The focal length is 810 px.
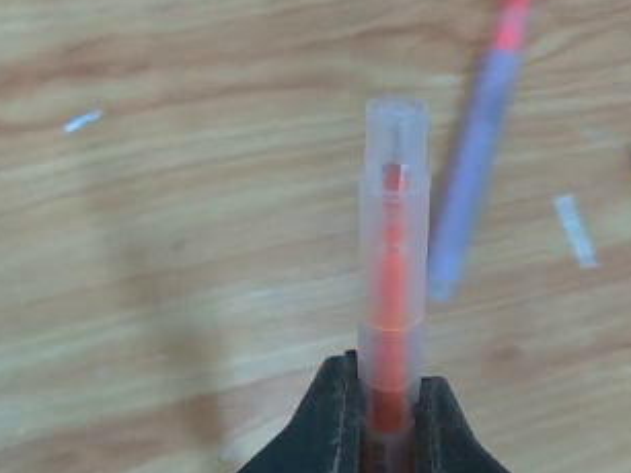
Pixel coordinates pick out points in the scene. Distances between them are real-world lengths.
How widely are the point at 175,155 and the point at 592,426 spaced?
0.525ft

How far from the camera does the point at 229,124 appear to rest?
0.761 ft

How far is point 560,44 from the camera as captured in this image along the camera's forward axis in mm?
265

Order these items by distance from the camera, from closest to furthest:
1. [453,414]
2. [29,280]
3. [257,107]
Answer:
[453,414] → [29,280] → [257,107]

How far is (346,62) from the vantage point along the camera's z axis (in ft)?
0.797

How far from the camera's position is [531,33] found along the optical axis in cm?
26.2

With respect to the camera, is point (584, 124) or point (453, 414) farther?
point (584, 124)

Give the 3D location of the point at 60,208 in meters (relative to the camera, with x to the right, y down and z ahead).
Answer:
(-0.066, -0.007, 0.218)

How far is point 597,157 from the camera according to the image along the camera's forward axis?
0.873ft

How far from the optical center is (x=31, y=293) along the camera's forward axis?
0.214 metres

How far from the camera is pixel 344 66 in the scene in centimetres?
24.3

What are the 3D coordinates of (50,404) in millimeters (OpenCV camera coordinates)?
(-69, 44, 214)

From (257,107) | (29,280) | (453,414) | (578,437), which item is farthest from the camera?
(578,437)

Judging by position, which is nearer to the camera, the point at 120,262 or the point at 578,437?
the point at 120,262

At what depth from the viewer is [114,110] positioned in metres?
0.223

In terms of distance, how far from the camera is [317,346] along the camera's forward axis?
235mm

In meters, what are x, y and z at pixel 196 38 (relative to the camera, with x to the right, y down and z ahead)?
(-0.033, -0.055, 0.231)

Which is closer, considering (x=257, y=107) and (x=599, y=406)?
(x=257, y=107)

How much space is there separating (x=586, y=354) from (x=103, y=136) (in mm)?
165

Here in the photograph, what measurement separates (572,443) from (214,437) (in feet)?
0.388

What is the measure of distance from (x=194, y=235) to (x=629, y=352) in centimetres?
15.1

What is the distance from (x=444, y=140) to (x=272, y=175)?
5.6 centimetres

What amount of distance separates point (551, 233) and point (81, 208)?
145mm
